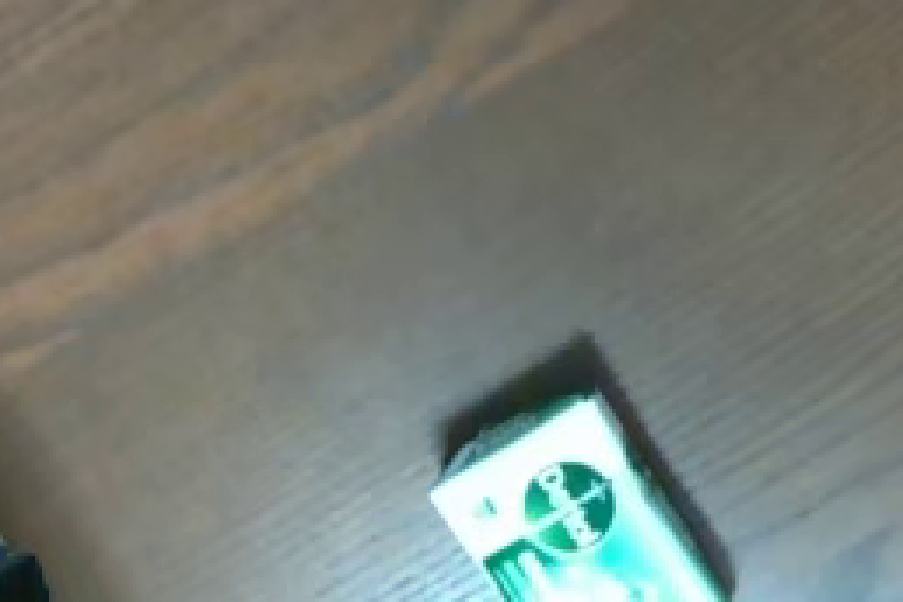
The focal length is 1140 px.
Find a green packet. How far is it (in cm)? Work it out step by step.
Pixel: (551, 505)
Edge pixels: (509, 601), (665, 501)
Size in the image = √((665 − 509)² + (601 − 501)²) = 185 px
Physical size ≈ 5.4 cm
Depth = focal length × physical size / size in the image = 1140 × 5.4 / 185 = 33.3 cm
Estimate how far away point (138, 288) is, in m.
0.353
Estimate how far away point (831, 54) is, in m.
0.345
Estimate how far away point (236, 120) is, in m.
0.349
